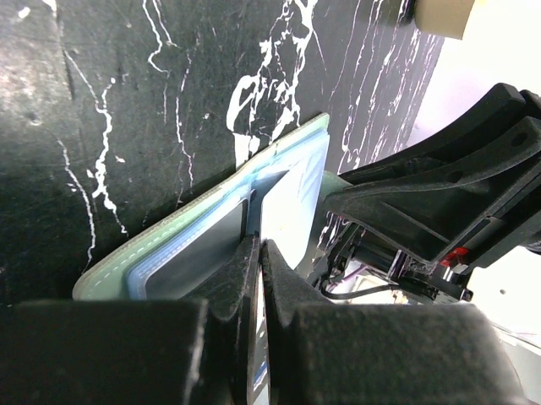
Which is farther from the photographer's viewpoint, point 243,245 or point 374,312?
point 243,245

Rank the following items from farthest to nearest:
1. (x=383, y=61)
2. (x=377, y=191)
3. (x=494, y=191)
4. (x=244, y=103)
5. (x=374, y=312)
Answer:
(x=383, y=61) > (x=377, y=191) > (x=494, y=191) > (x=244, y=103) > (x=374, y=312)

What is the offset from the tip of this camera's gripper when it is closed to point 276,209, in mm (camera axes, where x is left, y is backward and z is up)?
(-8, -9, 17)

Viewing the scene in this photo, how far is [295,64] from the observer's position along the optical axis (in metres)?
0.141

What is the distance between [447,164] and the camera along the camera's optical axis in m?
0.185

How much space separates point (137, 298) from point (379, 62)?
236 mm

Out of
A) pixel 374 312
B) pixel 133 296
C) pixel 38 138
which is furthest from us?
pixel 133 296

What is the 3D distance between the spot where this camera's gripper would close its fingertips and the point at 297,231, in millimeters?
50

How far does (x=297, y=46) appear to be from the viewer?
0.137 m

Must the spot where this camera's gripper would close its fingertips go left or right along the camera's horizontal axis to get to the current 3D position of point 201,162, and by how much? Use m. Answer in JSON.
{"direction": "left", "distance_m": 0.020}

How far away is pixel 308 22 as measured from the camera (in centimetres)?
13.6

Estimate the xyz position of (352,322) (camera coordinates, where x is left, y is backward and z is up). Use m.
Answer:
(-0.009, -0.033, -0.012)

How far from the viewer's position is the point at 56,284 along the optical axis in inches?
3.22

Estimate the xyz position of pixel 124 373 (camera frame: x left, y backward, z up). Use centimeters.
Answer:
(1.3, -3.0, -1.5)

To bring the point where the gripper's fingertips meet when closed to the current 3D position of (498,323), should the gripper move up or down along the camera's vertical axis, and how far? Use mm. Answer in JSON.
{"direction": "down", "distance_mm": 124}

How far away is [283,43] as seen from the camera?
12.7 cm

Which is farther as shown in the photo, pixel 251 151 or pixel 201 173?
pixel 251 151

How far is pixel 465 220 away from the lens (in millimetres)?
186

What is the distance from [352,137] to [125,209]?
212 mm

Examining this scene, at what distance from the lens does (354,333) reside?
3.2 cm

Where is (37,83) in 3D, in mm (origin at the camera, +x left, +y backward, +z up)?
(42, -61, 23)

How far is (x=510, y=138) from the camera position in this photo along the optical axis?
16.0 centimetres

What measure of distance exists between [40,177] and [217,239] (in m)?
0.070

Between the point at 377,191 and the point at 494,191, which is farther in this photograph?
the point at 377,191

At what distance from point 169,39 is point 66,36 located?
0.026 meters

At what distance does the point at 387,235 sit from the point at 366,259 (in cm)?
26.1
